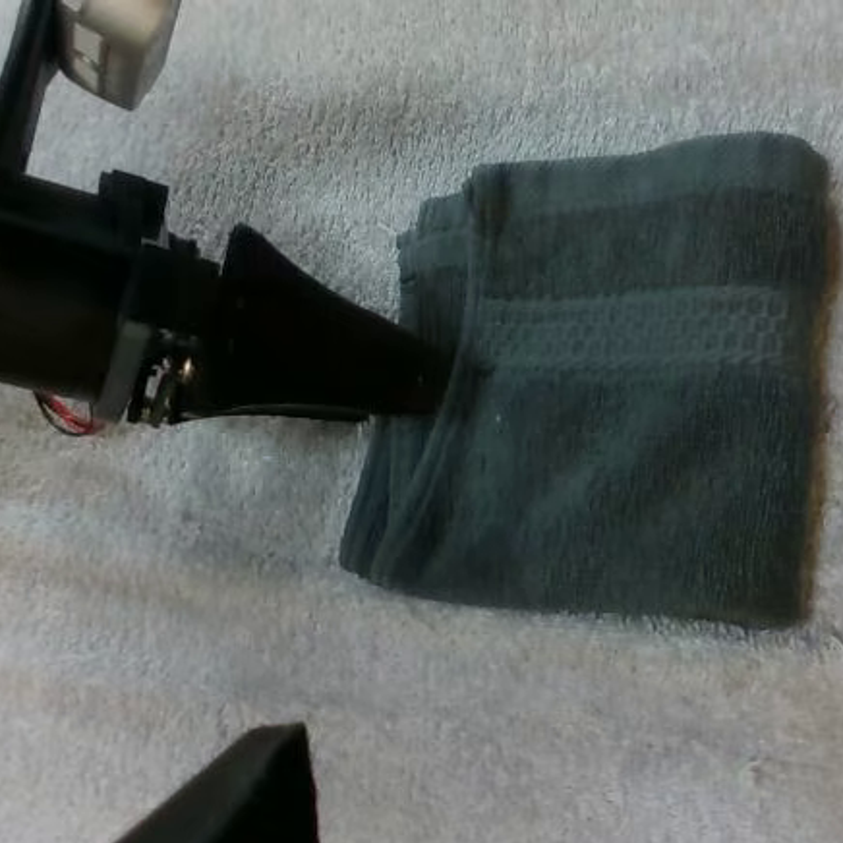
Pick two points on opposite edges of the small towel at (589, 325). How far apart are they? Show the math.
Real span ≈ 16.9 cm
Edges: (570, 610), (601, 157)
Span in pixels = √((601 - 570)² + (610 - 157)²) = 454 px
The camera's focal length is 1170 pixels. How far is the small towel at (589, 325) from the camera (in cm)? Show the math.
Distance = focal length · real span / span in pixels = 1170 · 16.9 / 454 = 43.6 cm
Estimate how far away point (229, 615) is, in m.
0.451
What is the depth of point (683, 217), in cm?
41.6
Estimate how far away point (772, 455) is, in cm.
38.0
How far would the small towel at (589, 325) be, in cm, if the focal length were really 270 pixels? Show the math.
Distance = focal length · real span / span in pixels = 270 · 16.9 / 454 = 10.1 cm
